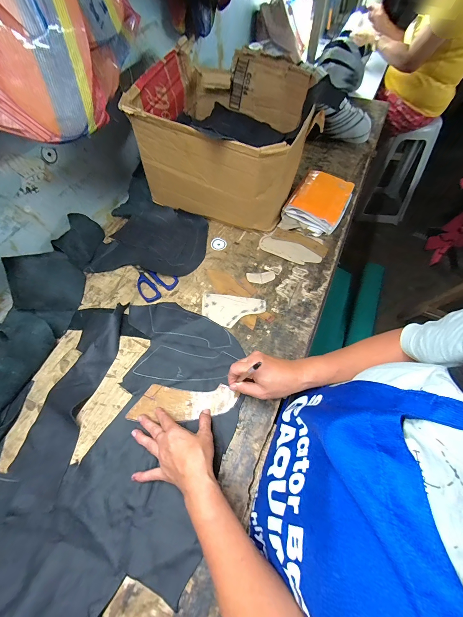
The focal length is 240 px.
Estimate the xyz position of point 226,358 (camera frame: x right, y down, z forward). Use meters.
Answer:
(-0.010, 0.095, 0.463)

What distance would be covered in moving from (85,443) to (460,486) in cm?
46.5

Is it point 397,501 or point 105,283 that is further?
point 105,283

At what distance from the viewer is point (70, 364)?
471mm

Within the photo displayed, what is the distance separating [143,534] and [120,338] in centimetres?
31.2

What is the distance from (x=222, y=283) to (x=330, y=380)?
0.306m

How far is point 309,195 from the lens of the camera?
0.634 metres

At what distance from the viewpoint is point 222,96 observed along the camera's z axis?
2.326 ft

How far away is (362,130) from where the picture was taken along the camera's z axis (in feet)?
2.777

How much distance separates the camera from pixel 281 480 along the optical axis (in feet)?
0.948

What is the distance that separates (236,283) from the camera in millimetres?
560

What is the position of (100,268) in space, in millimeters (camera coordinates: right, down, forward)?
(-319, -96, 594)

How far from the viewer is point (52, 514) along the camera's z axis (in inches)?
13.65

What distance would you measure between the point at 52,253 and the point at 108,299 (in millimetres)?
200

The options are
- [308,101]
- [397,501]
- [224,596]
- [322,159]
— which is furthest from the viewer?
[322,159]

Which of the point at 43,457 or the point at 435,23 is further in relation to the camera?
the point at 435,23

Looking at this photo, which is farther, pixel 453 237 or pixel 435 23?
pixel 453 237

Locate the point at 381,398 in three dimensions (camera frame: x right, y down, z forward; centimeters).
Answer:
(13.9, 8.4, 22.7)

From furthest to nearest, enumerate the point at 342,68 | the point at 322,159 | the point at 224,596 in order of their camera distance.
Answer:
the point at 342,68 > the point at 322,159 > the point at 224,596

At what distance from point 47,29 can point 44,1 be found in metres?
0.026

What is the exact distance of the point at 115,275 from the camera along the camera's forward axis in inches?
23.07

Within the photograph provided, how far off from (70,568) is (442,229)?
194.4 cm

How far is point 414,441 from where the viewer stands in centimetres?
18.4
